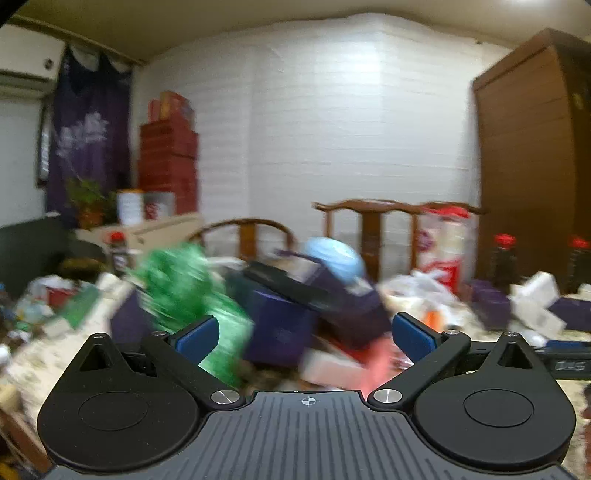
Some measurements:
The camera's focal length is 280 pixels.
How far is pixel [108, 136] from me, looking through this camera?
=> approximately 1.34m
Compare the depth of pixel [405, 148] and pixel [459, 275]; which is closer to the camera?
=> pixel [459, 275]
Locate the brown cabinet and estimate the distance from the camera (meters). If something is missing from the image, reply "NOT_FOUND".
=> [535, 166], 0.91m
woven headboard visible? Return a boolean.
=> false
